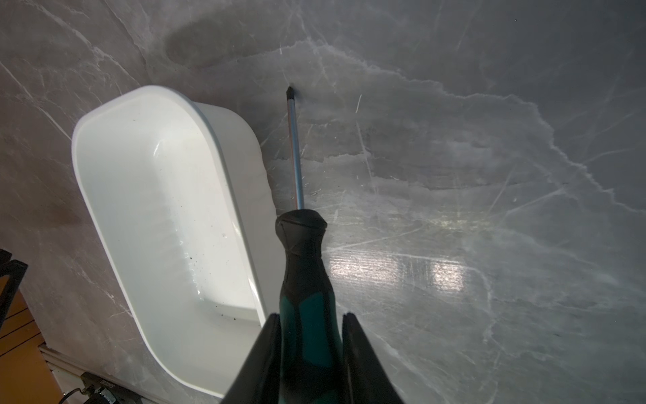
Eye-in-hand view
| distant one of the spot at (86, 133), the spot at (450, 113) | spot at (86, 133) |
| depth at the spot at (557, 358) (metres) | 0.158 |
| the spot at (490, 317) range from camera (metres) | 0.167 |
